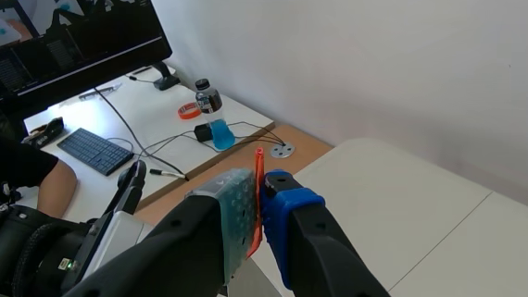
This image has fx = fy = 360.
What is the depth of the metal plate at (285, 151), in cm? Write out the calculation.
Physical size ≈ 7.6 cm
Opposite edges: (271, 155), (294, 147)
Size in pixels = √((294 − 271)² + (155 − 147)²) = 24 px
Distance from the camera = focal length × physical size ÷ size in pixels = 360 × 7.6 ÷ 24 = 114.0 cm
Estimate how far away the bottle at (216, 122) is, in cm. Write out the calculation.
Physical size ≈ 22.6 cm
Opposite edges: (201, 80), (225, 148)
Size in pixels = √((225 − 201)² + (148 − 80)²) = 72 px
Distance from the camera = focal length × physical size ÷ size in pixels = 360 × 22.6 ÷ 72 = 113.0 cm
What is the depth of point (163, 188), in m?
1.059
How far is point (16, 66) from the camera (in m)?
1.171
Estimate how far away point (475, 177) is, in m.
0.736
